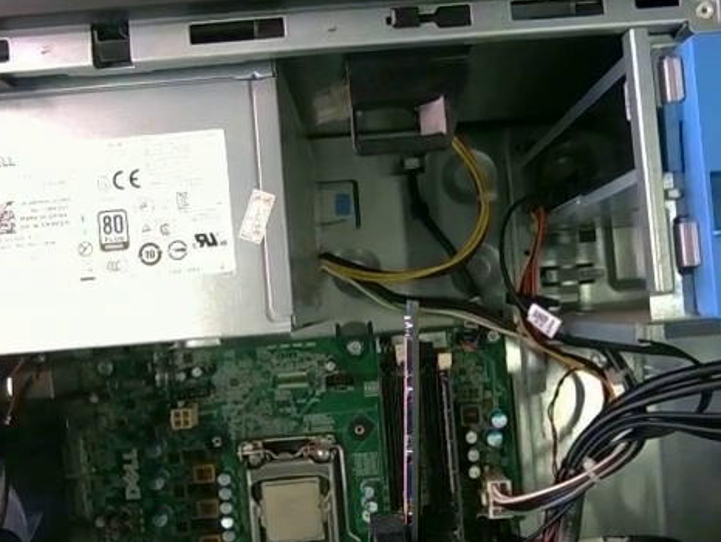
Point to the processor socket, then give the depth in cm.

(293, 511), 31 cm

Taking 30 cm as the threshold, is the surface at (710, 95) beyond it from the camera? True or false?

false

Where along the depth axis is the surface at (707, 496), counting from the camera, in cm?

~33 cm

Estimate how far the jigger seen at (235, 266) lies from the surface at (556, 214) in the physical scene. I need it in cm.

not in the image

